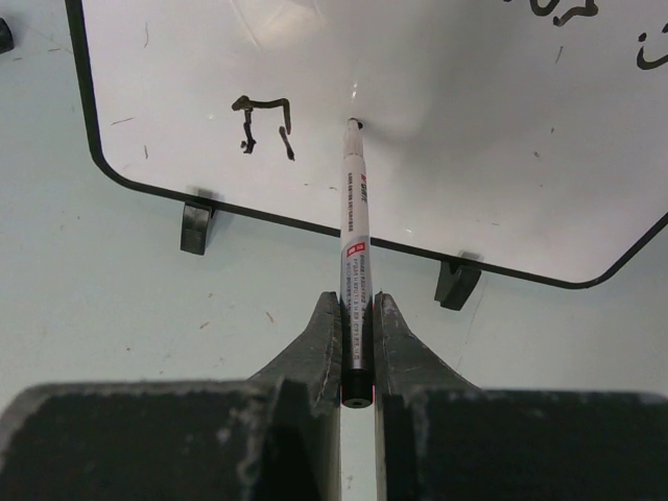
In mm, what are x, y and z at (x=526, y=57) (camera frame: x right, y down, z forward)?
(77, -77, 175)

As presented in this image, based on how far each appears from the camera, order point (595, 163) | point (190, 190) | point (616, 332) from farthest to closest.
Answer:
1. point (616, 332)
2. point (190, 190)
3. point (595, 163)

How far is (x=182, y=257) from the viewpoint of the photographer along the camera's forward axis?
26.3cm

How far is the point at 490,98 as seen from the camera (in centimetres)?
18.8

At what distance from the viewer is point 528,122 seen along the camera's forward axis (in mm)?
194

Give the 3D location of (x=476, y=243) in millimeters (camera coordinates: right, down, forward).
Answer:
(81, -4, 250)

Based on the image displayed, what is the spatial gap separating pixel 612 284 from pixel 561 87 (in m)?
0.18

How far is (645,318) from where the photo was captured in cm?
29.8

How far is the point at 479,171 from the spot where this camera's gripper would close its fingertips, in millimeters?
106

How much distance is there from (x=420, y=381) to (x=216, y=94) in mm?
165

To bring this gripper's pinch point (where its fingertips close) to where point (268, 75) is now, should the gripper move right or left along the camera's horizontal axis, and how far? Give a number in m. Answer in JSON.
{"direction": "left", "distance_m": 0.036}

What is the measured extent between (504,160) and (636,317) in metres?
0.18

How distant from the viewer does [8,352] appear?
249mm

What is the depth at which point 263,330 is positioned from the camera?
10.45 inches

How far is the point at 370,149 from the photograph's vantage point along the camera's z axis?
0.21 meters

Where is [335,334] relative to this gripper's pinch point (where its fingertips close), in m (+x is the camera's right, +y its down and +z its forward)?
(-0.009, 0.001, -0.047)

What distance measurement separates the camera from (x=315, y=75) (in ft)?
0.61

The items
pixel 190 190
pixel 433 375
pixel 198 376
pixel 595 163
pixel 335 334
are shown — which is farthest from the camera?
pixel 198 376

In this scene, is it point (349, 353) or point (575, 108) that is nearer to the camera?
point (349, 353)

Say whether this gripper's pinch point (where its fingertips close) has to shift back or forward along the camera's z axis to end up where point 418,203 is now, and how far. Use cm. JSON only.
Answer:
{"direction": "forward", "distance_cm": 8.3}

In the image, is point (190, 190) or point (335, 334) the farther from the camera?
point (190, 190)

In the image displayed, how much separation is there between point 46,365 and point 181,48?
184 millimetres

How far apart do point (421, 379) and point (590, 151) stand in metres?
0.18

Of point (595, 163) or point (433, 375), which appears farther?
point (595, 163)

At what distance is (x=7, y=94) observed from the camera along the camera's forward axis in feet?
0.84

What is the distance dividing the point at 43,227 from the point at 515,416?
283 mm

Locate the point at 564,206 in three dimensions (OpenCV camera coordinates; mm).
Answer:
(120, -23, 227)
